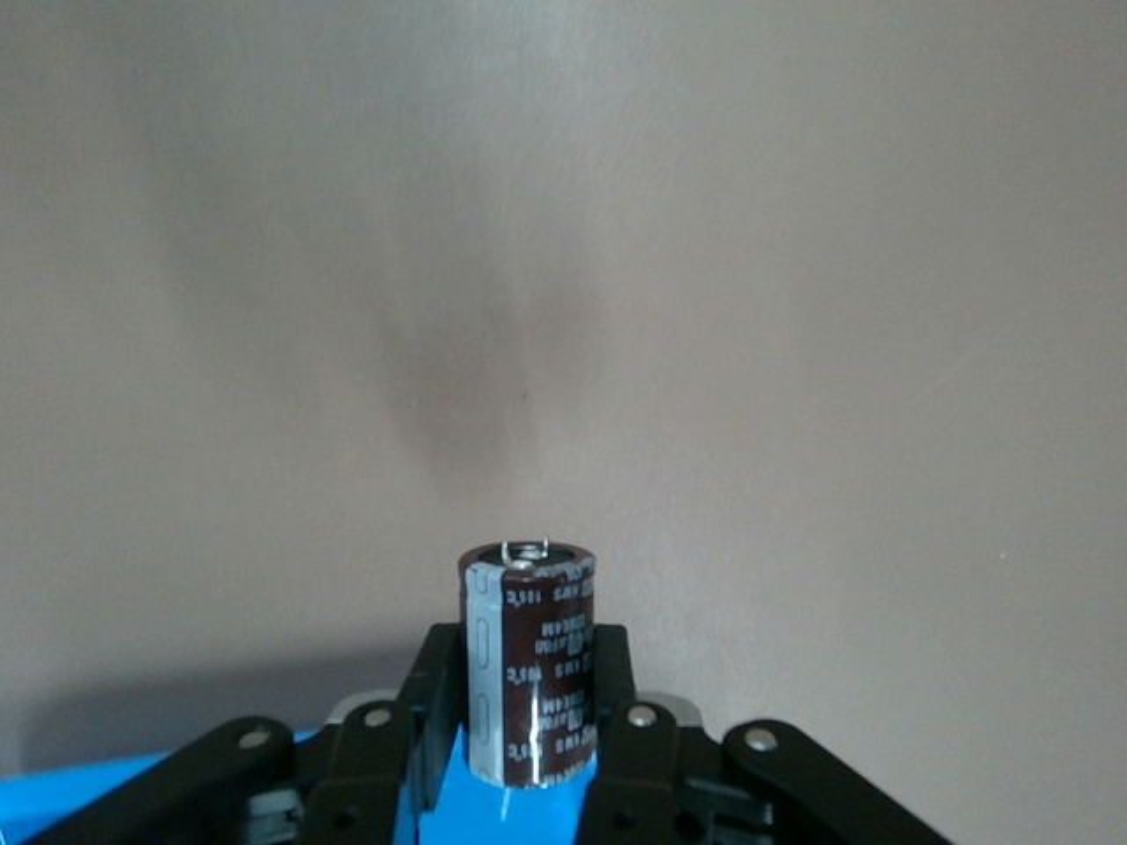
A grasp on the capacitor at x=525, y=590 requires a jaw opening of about 1.0 inches.
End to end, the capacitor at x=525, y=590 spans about 2.0 inches.
